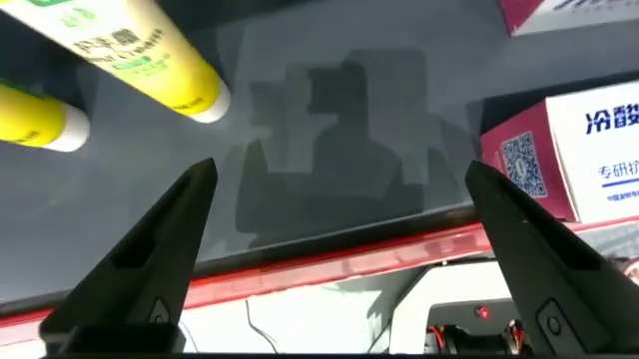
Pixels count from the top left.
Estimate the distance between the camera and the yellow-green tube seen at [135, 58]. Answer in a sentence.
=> The depth of the yellow-green tube seen at [135, 58] is 0.126 m.
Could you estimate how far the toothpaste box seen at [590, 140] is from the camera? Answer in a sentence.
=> In camera coordinates, the toothpaste box seen at [590, 140] has a depth of 0.122 m.
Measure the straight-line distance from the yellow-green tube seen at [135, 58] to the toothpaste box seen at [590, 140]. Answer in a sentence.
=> Taking depth into account, the yellow-green tube seen at [135, 58] and the toothpaste box seen at [590, 140] are 0.174 m apart.
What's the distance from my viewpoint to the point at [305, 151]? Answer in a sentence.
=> The depth of the point at [305, 151] is 0.189 m.
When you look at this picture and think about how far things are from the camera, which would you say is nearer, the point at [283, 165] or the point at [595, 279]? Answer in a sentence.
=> Weighing the point at [283, 165] against the point at [595, 279] for camera distance, the nearer is the point at [595, 279].
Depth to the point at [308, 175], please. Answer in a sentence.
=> The point at [308, 175] has a depth from the camera of 0.186 m.
